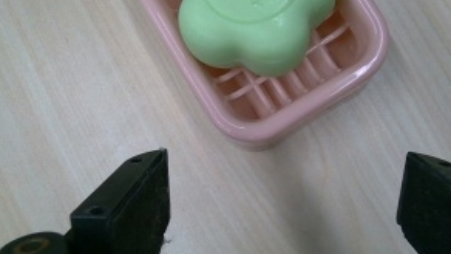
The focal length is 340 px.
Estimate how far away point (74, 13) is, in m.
0.183
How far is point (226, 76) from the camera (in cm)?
15.8
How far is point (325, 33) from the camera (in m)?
0.158
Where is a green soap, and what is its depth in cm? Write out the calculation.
Pixel: (257, 11)
Edges: (178, 18), (325, 18)
Size in the image = 325 − 178 = 147 px
Real size ≈ 5.8 cm
Distance from the camera = focal length × real size ÷ size in the image = 340 × 5.8 ÷ 147 = 13.4 cm
